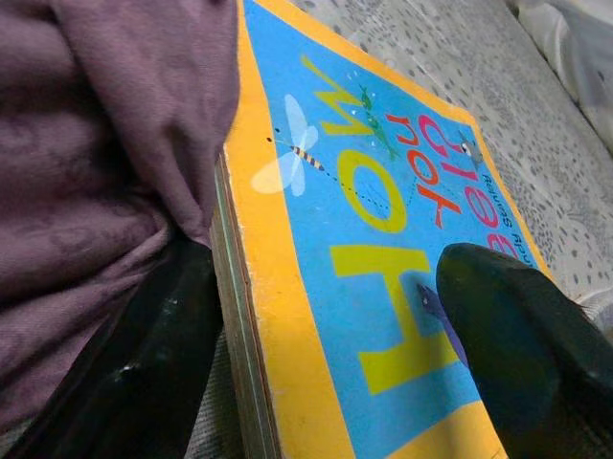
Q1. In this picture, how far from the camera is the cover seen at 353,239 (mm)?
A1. 110 mm

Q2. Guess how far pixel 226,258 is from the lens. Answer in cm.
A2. 8.5 cm

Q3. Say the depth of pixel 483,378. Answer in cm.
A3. 8.1 cm

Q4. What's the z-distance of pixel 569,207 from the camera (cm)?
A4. 33.7 cm

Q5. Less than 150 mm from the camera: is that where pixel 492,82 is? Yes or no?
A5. no

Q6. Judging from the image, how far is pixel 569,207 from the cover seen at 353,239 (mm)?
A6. 314 mm

